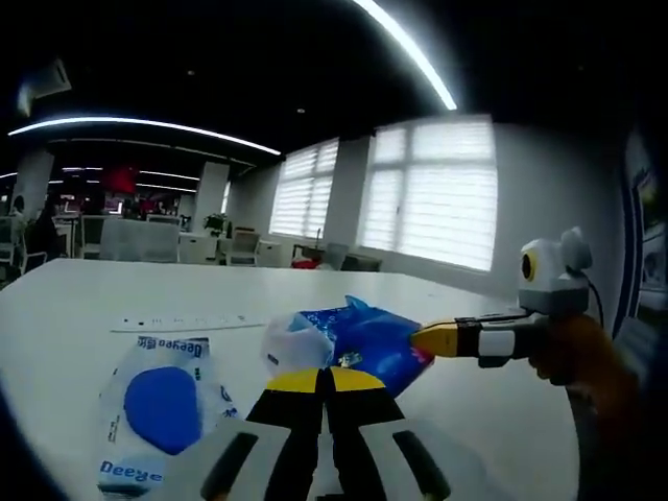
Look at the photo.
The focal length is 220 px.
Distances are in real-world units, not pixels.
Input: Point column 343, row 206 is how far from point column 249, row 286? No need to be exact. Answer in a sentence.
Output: The real-world distance between point column 249, row 286 and point column 343, row 206 is approximately 9 ft.
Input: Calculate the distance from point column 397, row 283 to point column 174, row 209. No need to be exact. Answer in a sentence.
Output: The actual distance between point column 397, row 283 and point column 174, row 209 is close to 19 ft.
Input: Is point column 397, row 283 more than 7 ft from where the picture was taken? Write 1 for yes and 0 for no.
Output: 0
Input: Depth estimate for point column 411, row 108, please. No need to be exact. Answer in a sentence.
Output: Looking through the camera, point column 411, row 108 is about 7 ft away.
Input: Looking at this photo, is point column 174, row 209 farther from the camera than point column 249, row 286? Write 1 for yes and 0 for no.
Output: 1
